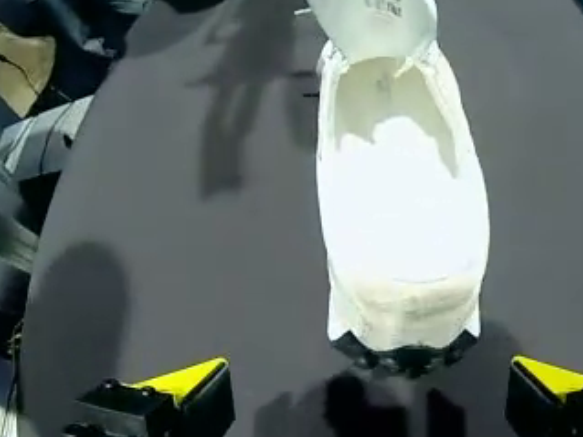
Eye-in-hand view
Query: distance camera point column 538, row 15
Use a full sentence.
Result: Along the camera's viewing axis, point column 538, row 15 is 0.327 m out.
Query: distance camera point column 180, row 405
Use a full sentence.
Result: Along the camera's viewing axis, point column 180, row 405 is 0.086 m out.
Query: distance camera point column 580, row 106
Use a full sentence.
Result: Along the camera's viewing axis, point column 580, row 106 is 0.264 m out.
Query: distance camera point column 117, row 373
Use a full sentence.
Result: Along the camera's viewing axis, point column 117, row 373 is 0.264 m out.
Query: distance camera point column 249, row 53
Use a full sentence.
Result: Along the camera's viewing axis, point column 249, row 53 is 0.385 m out.
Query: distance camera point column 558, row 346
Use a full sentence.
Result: Along the camera's viewing axis, point column 558, row 346 is 0.194 m out.
